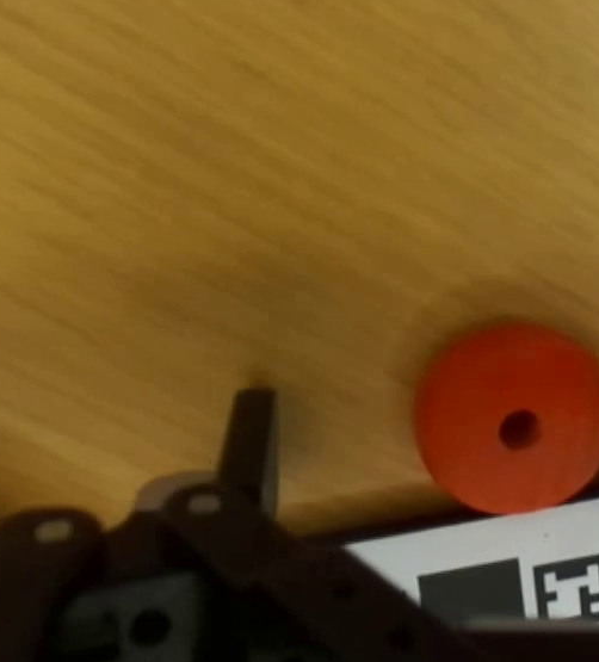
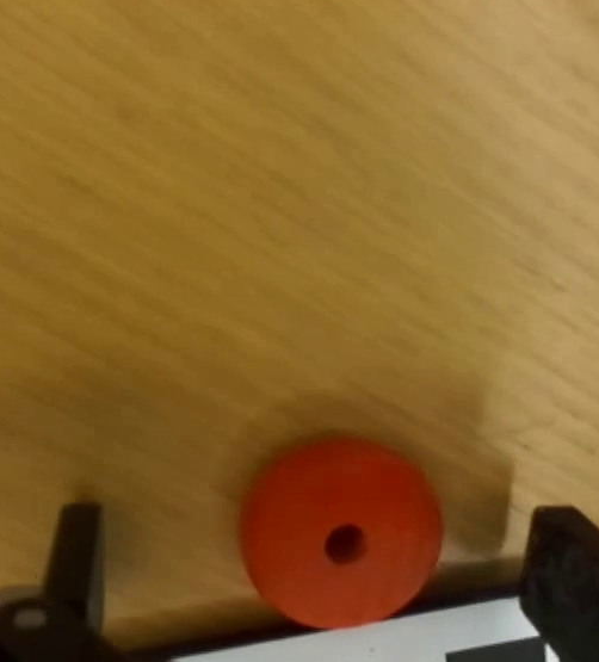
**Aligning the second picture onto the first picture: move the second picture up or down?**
Up

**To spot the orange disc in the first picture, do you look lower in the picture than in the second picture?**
No

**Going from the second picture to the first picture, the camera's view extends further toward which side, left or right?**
Left

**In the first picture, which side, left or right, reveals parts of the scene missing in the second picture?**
Left

